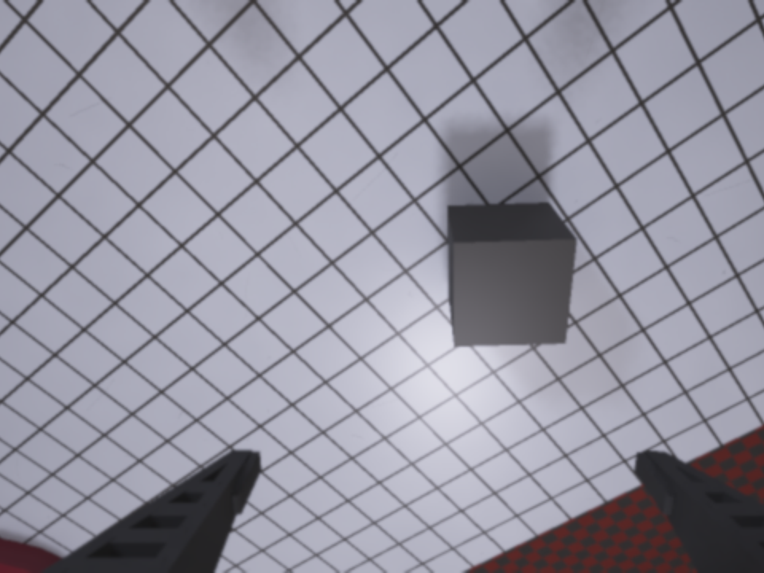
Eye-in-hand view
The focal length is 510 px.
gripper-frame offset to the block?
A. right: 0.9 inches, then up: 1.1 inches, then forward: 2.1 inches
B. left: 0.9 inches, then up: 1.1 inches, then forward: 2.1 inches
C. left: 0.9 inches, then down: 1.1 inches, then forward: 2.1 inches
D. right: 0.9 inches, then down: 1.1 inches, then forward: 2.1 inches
A
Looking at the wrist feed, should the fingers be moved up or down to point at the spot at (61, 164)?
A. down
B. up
B
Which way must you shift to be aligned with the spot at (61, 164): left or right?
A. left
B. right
A
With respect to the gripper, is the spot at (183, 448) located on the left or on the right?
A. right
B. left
B
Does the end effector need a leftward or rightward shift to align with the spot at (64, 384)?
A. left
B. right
A
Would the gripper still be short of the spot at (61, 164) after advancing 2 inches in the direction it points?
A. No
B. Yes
B
